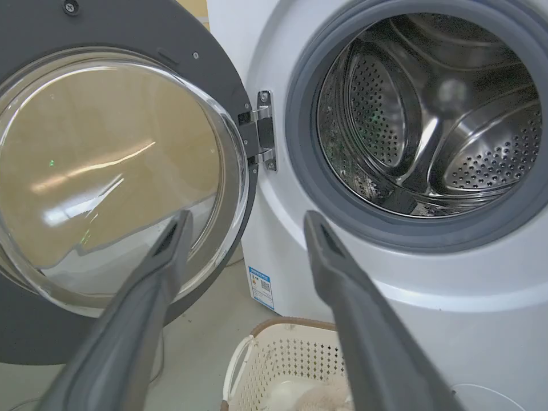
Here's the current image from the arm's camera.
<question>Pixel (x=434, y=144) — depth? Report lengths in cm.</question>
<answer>Around 71.0 centimeters</answer>
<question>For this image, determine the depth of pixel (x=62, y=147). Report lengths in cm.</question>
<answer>Around 31.6 centimeters</answer>
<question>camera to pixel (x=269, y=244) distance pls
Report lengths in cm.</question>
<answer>Around 61.4 centimeters</answer>
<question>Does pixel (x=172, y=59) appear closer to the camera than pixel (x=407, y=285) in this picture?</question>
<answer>Yes</answer>
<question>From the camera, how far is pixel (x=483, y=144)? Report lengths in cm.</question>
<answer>Around 65.2 centimeters</answer>
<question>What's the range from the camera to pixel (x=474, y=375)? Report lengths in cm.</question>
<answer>Around 43.0 centimeters</answer>
